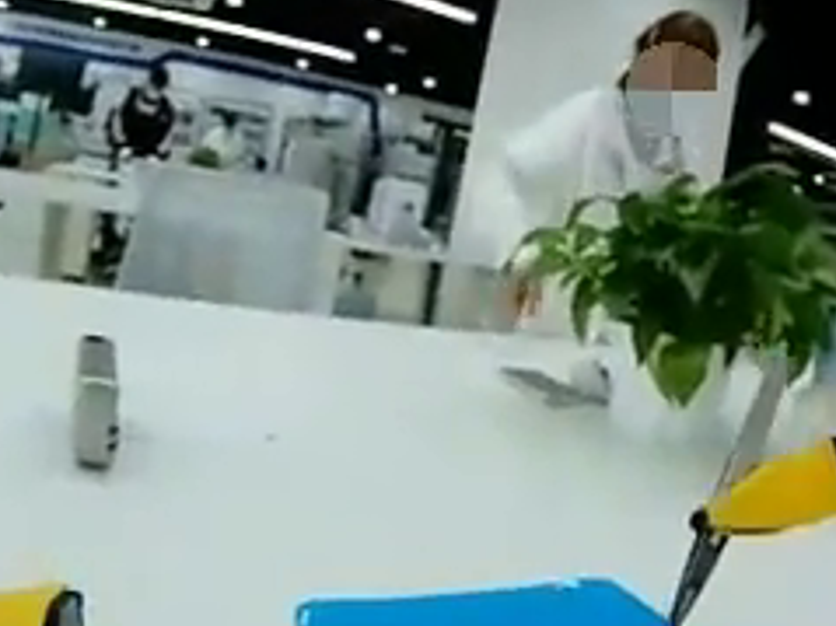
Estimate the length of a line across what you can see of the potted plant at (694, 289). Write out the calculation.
Physical span ≈ 22.0 cm
Opposite edges: (670, 184), (714, 375)
Apparent span = √((714 − 670)² + (375 − 184)²) = 196 px
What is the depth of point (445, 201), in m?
4.70
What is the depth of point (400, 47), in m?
5.01
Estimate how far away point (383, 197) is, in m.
3.65
